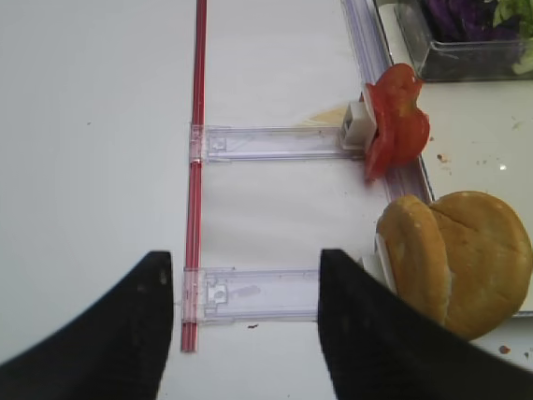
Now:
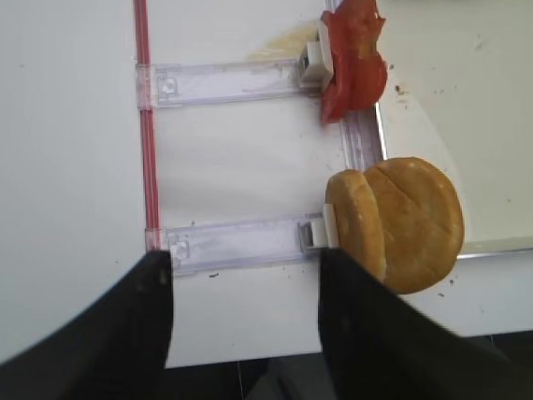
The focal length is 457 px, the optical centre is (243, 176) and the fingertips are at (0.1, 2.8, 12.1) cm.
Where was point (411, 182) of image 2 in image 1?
[467, 210]
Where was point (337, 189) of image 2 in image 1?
[388, 218]
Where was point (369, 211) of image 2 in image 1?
[427, 219]
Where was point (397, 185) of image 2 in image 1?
[451, 218]
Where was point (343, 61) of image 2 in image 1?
[385, 116]
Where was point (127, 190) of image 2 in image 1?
[170, 231]
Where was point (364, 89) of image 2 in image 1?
[407, 142]
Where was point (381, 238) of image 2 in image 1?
[443, 246]
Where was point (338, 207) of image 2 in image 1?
[391, 237]
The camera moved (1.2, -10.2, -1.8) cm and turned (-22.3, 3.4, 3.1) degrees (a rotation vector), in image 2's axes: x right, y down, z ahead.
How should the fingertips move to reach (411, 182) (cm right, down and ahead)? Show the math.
Same point in image 1: (467, 210)
Lens distortion: small
Without the rotation = (467, 210) rotated by (22.3, -3.4, -3.1) degrees = (441, 17)
Shift in y = 17 - 182 = -165 px
Pixels from centre = 17 - 176 = -159 px
Depth = (focal length * move down - pixels from centre * move ahead) / shift = (457 * (-10.2) - (-159) * (-1.8)) / (-165) = (-4661.4 - 286.2) / (-165) = -4947.6 / (-165) = 30.0 cm
Right of the camera = (x - centre x) * depth / focal length = (411 - 243) * 30.0 / 457 = 11.0 cm
Down from the camera = (y - centre y) * depth / focal length = (182 - 176) * 30.0 / 457 = 0.4 cm
Offset = (right, down, depth) - fingertips = (11.0, 0.4, 30.0) - (0.1, 2.8, 12.1) = (10.9, -2.4, 17.9) cm
Would closing now pinch that exact spot? no
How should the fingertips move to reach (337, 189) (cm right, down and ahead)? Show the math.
Same point in image 1: (388, 218)
Lens distortion: small
Without the rotation = (388, 218) rotated by (22.3, -3.4, -3.1) degrees = (361, 29)
Shift in y = 29 - 189 = -160 px
Pixels from centre = 29 - 176 = -147 px
Depth = (focal length * move down - pixels from centre * move ahead) / shift = (457 * (-10.2) - (-147) * (-1.8)) / (-160) = (-4661.4 - 264.6) / (-160) = -4926 / (-160) = 30.8 cm
Right of the camera = (x - centre x) * depth / focal length = (337 - 243) * 30.8 / 457 = 6.3 cm
Down from the camera = (y - centre y) * depth / focal length = (189 - 176) * 30.8 / 457 = 0.9 cm
Offset = (right, down, depth) - fingertips = (6.3, 0.9, 30.8) - (0.1, 2.8, 12.1) = (6.2, -1.9, 18.7) cm
Would closing now pinch that exact spot? no
